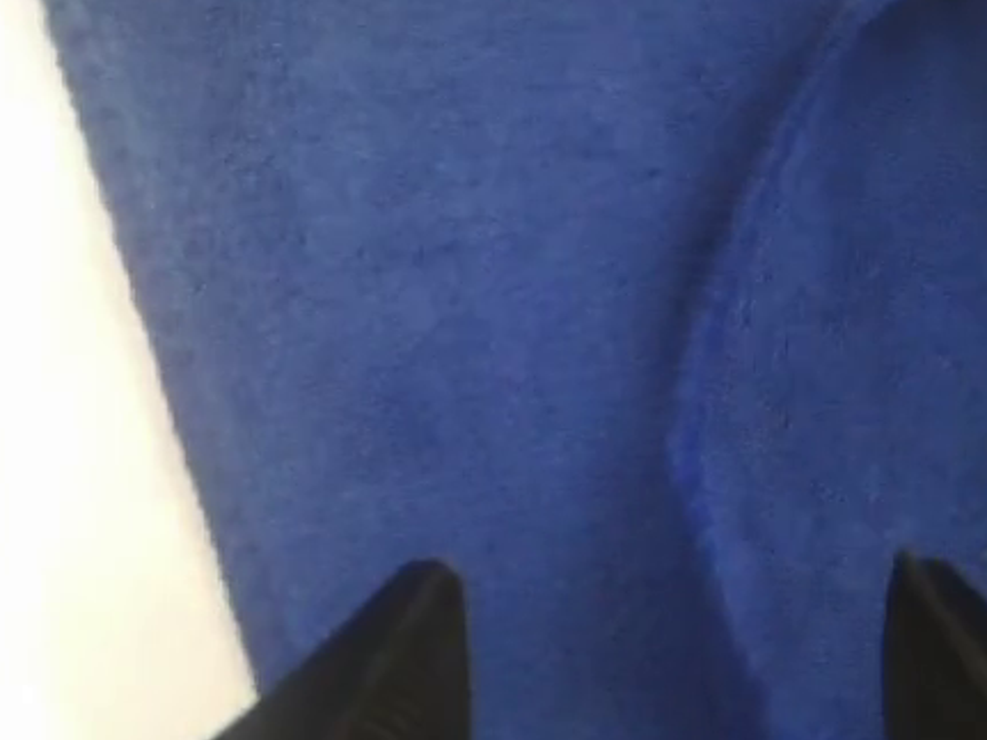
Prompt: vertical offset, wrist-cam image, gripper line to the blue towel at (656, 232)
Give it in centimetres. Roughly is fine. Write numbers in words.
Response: Three centimetres up

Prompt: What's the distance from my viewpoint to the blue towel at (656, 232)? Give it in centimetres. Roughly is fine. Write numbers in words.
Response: Fifteen centimetres

